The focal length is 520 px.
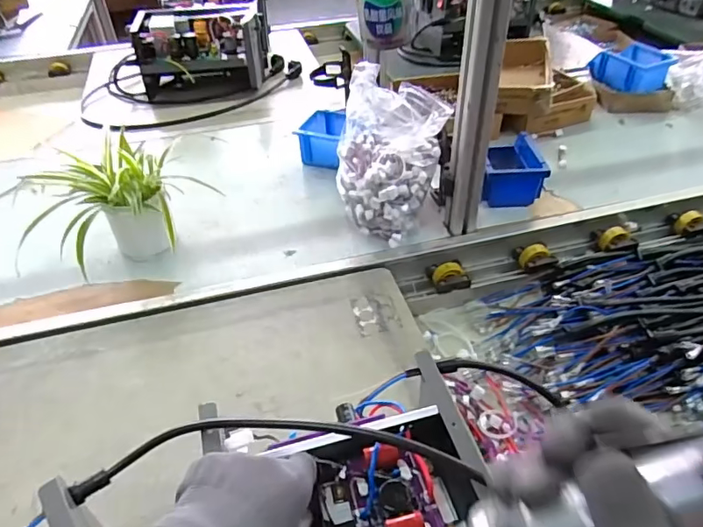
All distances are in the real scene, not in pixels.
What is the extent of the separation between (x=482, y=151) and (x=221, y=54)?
0.789 meters

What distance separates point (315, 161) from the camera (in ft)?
3.257

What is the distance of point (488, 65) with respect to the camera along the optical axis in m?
0.648

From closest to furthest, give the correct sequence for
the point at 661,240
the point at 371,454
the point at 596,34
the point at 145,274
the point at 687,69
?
1. the point at 371,454
2. the point at 145,274
3. the point at 661,240
4. the point at 687,69
5. the point at 596,34

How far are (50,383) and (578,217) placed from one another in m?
0.810

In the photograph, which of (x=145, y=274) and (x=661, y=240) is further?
(x=661, y=240)

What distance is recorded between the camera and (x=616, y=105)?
43.87 inches

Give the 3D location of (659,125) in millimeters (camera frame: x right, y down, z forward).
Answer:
(621, -278, 1053)

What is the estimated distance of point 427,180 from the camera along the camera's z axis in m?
0.767

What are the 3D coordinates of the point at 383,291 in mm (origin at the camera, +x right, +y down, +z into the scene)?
(46, 39, 745)

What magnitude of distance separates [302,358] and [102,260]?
36.8 centimetres

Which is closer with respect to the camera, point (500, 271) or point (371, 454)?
point (371, 454)

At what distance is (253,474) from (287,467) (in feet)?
0.084

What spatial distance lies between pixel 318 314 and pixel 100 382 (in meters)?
0.284

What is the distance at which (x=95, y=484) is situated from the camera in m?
0.426

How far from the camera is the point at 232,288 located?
29.21 inches

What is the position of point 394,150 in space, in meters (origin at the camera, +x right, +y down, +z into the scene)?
(0.064, -0.166, 0.767)

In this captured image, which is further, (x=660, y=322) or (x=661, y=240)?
(x=661, y=240)

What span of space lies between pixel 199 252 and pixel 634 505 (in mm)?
715

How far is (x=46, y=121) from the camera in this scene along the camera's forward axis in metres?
1.361

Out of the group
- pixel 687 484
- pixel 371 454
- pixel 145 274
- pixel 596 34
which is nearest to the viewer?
pixel 687 484

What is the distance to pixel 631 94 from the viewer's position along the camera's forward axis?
3.603 feet

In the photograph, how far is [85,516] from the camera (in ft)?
1.401
